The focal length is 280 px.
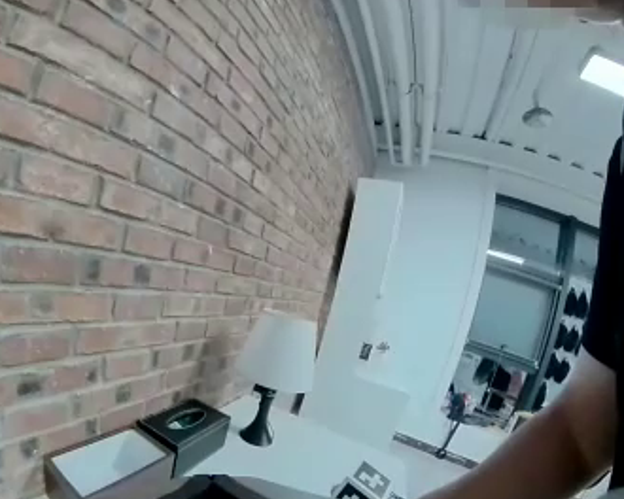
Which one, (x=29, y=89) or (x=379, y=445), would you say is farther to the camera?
(x=379, y=445)

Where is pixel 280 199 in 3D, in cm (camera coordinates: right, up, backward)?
(-9.9, 16.9, -99.0)

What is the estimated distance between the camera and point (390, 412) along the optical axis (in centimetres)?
159.9

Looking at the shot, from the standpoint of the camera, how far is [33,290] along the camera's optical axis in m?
0.251

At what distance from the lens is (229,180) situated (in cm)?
68.3

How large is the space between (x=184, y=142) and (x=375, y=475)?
2.140ft

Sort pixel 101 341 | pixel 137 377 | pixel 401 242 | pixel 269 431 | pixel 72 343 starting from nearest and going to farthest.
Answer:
pixel 72 343 < pixel 101 341 < pixel 137 377 < pixel 269 431 < pixel 401 242

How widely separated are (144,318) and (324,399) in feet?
5.114

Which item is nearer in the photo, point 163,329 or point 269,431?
point 163,329

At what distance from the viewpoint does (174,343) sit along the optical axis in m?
0.550

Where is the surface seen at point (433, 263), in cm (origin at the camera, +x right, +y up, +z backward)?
(111.6, -9.6, -275.0)

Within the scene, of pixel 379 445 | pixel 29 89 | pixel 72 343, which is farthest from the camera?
pixel 379 445

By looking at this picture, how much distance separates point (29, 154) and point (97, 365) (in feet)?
1.137

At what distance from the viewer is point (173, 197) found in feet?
1.660

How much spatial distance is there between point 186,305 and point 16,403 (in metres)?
0.396

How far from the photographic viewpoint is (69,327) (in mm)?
303

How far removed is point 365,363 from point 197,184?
1954 millimetres

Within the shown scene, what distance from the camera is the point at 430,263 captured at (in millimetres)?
2757

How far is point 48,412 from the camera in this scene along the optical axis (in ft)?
0.830

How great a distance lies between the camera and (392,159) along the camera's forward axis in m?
2.887

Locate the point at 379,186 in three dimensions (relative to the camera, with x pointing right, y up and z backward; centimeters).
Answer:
(41.3, 38.8, -188.5)

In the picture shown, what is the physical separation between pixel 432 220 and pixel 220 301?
255.9 cm

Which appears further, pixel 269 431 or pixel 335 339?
pixel 335 339
